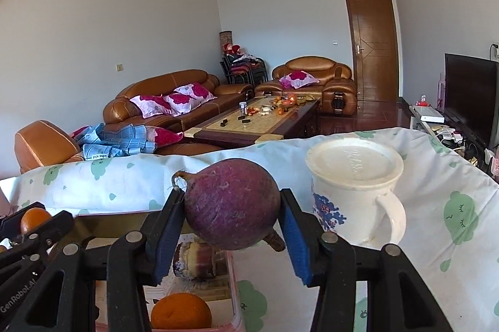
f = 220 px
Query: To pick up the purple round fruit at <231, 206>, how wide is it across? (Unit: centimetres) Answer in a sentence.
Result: It's about 4.6 cm across.
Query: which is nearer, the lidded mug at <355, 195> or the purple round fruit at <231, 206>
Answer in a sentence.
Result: That would be the purple round fruit.
